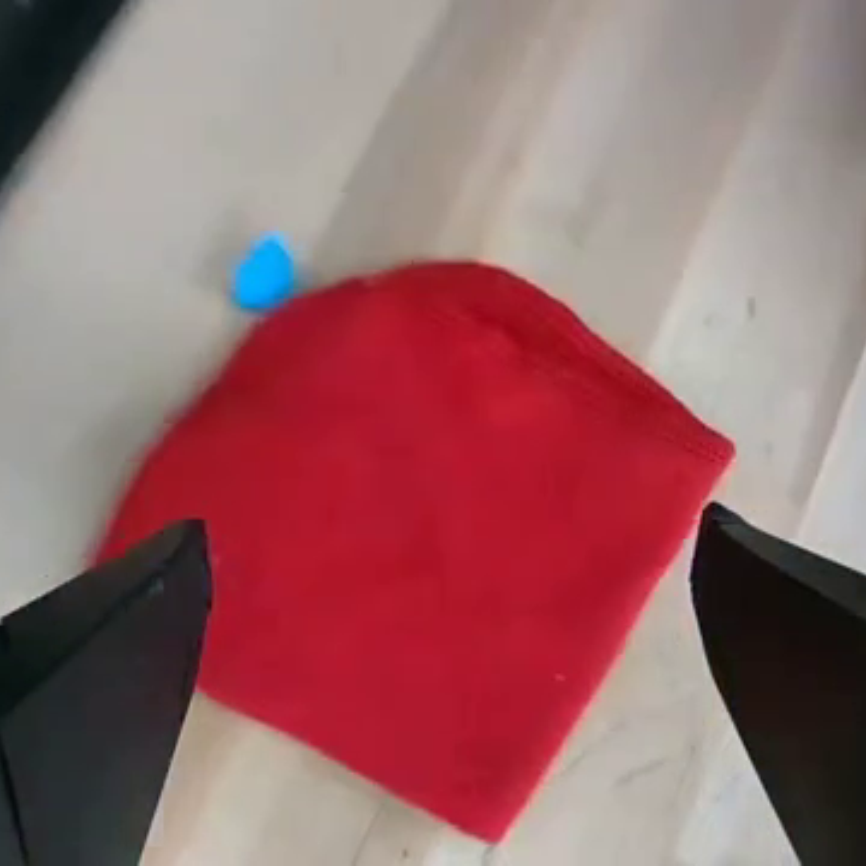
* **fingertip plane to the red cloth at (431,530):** 1.8 in
